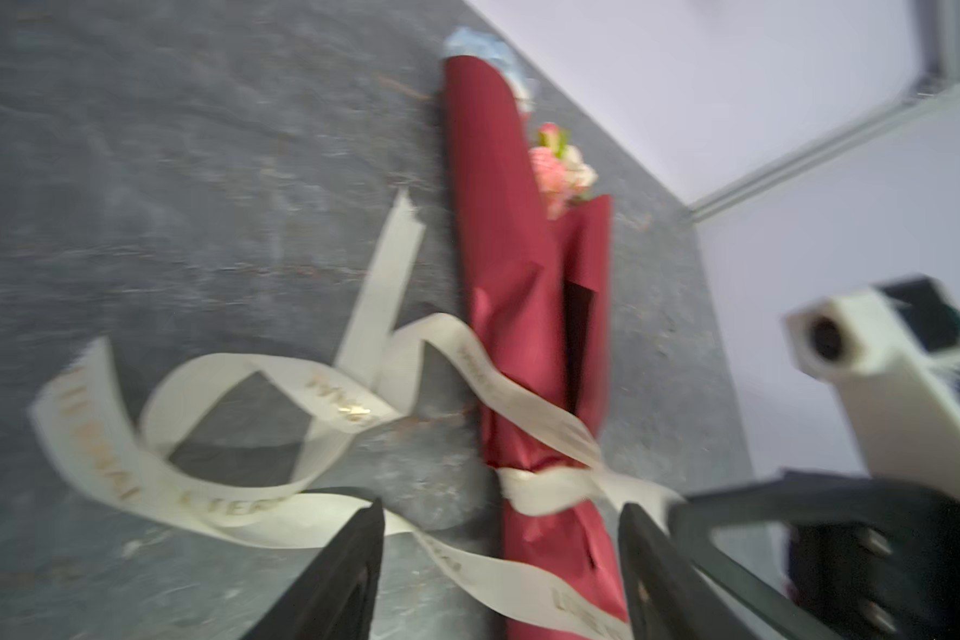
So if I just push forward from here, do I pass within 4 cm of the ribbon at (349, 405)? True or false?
false
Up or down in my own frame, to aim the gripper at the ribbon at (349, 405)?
down
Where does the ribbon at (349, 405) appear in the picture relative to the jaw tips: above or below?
above
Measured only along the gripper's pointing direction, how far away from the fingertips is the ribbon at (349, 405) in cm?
9.5
